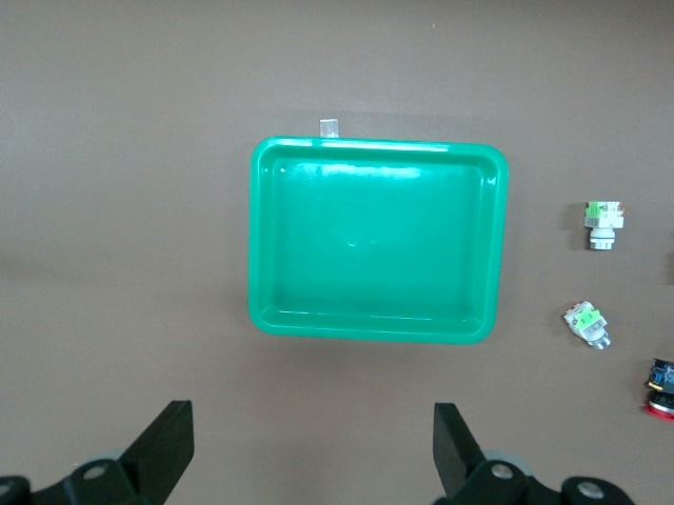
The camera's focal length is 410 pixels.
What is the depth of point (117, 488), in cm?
9.7
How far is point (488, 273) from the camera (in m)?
0.54
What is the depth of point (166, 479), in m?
0.13
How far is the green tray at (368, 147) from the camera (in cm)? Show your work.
Physical size ≈ 33.4 cm
Edges: (248, 232), (503, 246)
Apparent size = √((503 - 248)² + (246 - 232)²) = 255 px
Depth = focal length × physical size / apparent size = 410 × 33.4 / 255 = 53.7 cm
